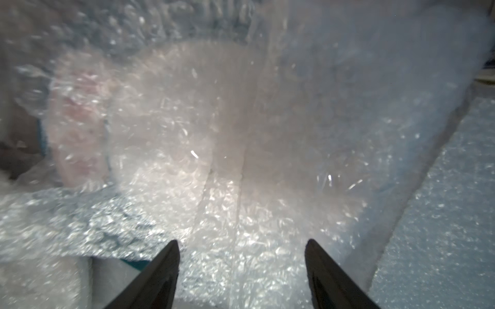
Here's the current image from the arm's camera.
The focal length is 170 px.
how much sideways and how much vertical for the gripper to target the bubble wrap sheet seen at [250, 135]
(A) 0.4 centimetres to the right and 4.0 centimetres down
(B) 0.4 centimetres to the right and 4.0 centimetres up
B
How far does the hand need to go straight ahead to be even with the bubble wrap sheet seen at [250, 135]?
(A) 3.7 centimetres
(B) 5.8 centimetres
(C) 9.1 centimetres
(D) 2.4 centimetres
B
